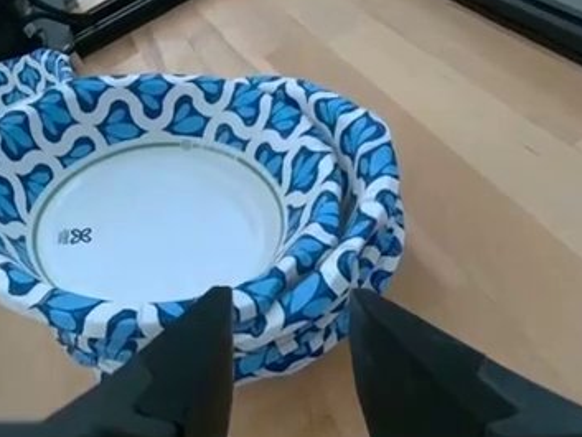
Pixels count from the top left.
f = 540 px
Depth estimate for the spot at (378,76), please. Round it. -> Close to 40 cm.
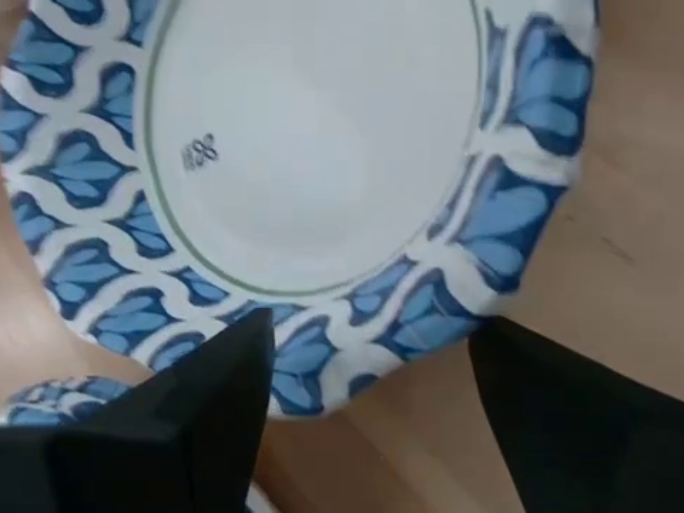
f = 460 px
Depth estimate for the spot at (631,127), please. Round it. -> Close to 11 cm.
